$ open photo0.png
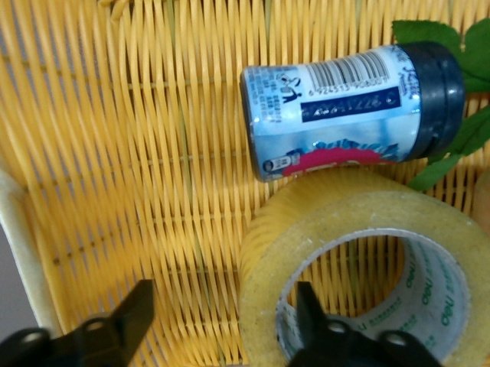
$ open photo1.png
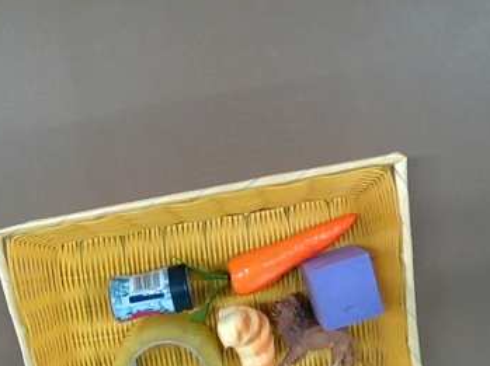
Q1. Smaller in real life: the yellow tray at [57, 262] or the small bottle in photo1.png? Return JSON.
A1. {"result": "small bottle"}

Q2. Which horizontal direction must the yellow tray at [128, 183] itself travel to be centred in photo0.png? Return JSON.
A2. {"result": "right"}

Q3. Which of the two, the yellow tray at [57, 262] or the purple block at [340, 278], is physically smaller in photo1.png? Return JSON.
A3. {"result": "purple block"}

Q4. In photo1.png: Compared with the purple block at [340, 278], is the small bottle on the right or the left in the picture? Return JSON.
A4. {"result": "left"}

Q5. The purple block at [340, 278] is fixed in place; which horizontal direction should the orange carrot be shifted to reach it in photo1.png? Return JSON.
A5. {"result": "right"}

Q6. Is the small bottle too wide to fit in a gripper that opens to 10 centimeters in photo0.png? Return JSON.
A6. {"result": false}

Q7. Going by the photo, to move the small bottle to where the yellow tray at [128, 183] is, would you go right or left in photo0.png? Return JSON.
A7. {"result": "left"}

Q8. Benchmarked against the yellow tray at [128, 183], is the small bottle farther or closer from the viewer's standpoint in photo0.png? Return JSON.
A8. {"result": "closer"}

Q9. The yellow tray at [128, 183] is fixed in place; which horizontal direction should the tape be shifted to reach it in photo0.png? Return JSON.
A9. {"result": "left"}

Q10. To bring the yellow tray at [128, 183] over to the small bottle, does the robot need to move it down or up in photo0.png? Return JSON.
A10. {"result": "up"}

